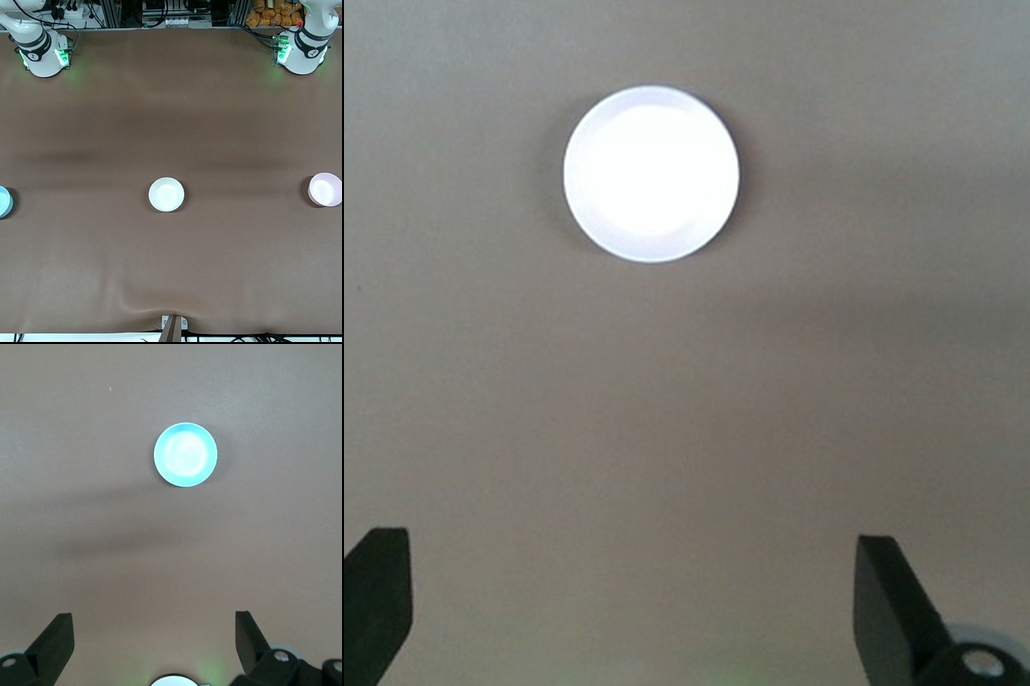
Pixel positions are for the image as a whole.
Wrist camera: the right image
How far am I from the white bowl at x=653, y=174, measured at the fingertips? (in centimeters) Answer: The white bowl at x=653, y=174 is 42.0 centimeters away.
